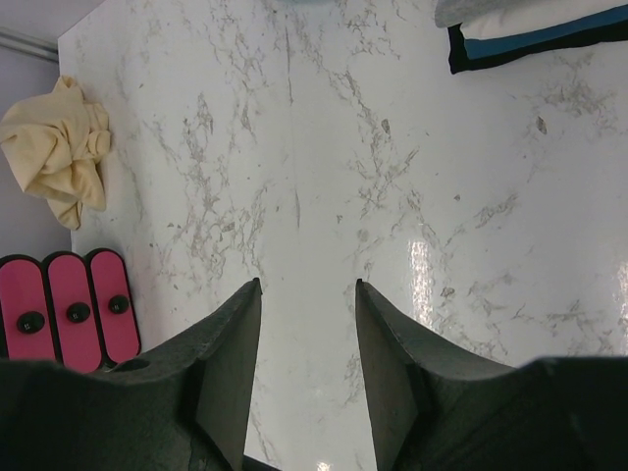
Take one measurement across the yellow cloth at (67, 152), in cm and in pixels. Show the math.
Actual span ≈ 15.6 cm
Opposite edges: (19, 182), (106, 130)
Span in the image = √((106 - 19)² + (182 - 130)²) = 101 px
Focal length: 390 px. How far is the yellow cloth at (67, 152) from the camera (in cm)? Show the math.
Depth = focal length × actual span / span in the image = 390 × 15.6 / 101 = 60.2 cm
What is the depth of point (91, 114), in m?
0.64
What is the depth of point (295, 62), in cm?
41.9
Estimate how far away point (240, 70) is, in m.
0.47
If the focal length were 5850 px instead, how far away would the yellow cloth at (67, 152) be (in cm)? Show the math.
Depth = focal length × actual span / span in the image = 5850 × 15.6 / 101 = 903.6 cm
